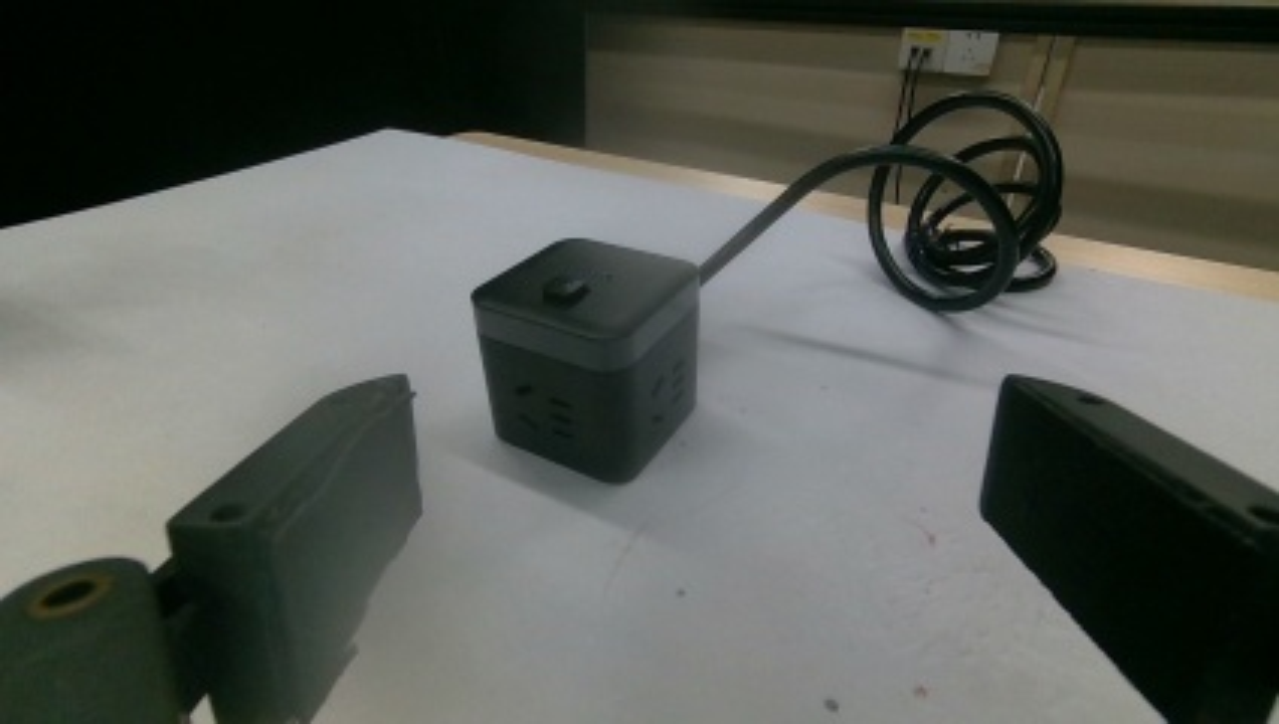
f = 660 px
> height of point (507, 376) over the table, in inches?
It's 1.2 inches up.
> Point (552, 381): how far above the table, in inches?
It's 1.4 inches up.
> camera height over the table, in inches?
It's 6.0 inches up.
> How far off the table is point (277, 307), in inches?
Its height is 0.0 inches.
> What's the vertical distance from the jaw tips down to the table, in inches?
The drop is 3.3 inches.
